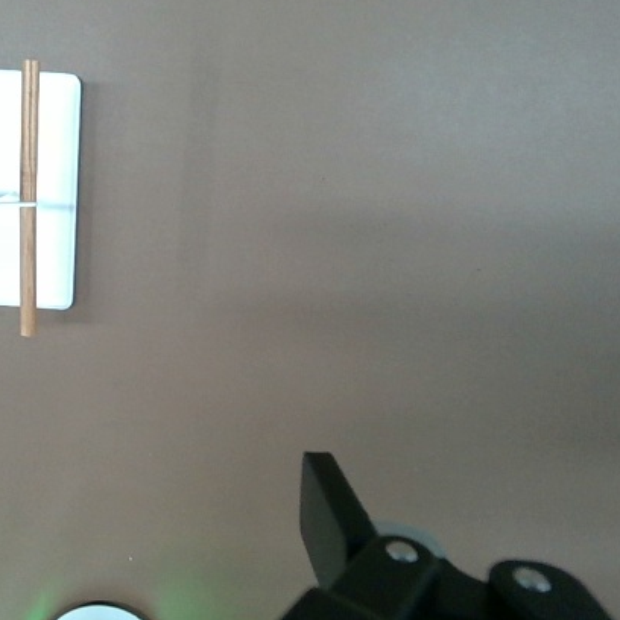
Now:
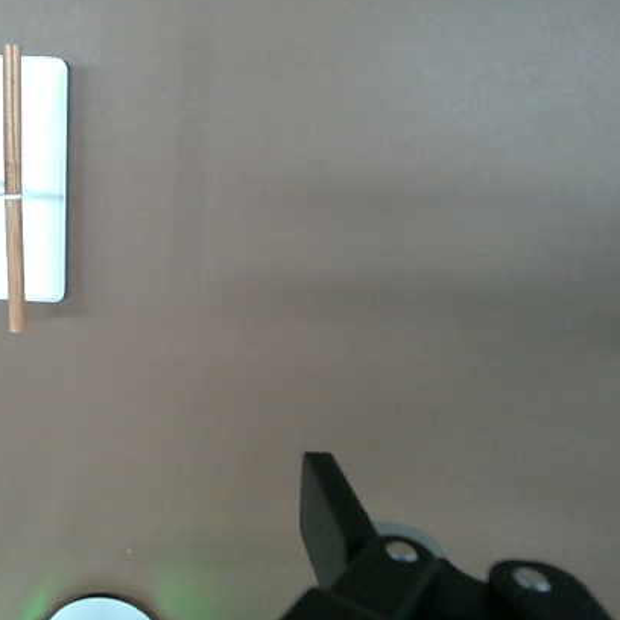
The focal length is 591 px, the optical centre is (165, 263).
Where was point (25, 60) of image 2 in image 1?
[42, 75]
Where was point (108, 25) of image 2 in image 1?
[121, 44]
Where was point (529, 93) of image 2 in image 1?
[521, 115]
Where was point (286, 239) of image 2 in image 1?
[288, 251]
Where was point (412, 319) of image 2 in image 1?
[410, 331]
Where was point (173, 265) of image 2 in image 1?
[179, 274]
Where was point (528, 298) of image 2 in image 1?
[521, 312]
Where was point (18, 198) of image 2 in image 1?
[33, 206]
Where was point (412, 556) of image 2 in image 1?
on the gripper
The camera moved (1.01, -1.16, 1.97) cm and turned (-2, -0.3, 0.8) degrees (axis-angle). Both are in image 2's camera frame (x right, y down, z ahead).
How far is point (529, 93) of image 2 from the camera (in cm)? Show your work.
Match in image 1: (521, 115)
Lens distortion: small
Corrected for the turn = (521, 115) rotated by (2, 0.3, -0.8) degrees = (526, 87)
Shift in y = 87 - 93 = -6 px, too small to triangulate
Estimated depth ~ 55.5 cm
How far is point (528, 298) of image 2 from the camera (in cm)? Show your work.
Match in image 1: (521, 312)
Lens distortion: small
Corrected for the turn = (521, 312) rotated by (2, 0.3, -0.8) degrees = (525, 286)
Shift in y = 286 - 298 = -12 px
Pixels from centre = 286 - 263 = 23 px
Depth = (focal length * move down - pixels from centre * move ahead) / shift = (591 * (-1.16) - 23 * 1.97) / (-12) = (-685.56 - 45.31) / (-12) = -730.87 / (-12) = 60.9 cm
